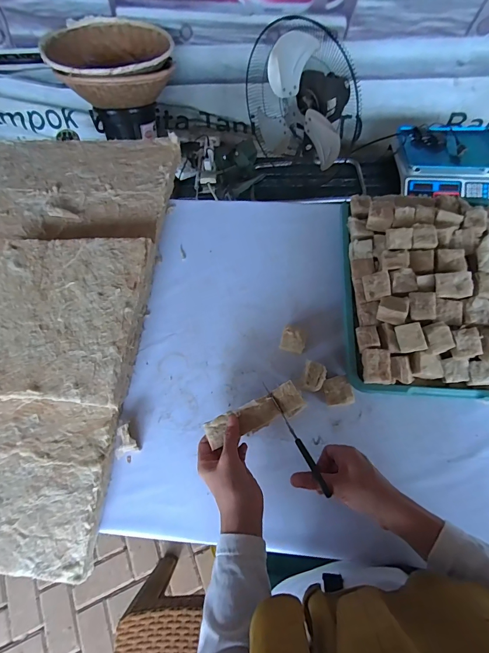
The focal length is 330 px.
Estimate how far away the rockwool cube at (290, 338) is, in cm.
54.1
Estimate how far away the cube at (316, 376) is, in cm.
51.0
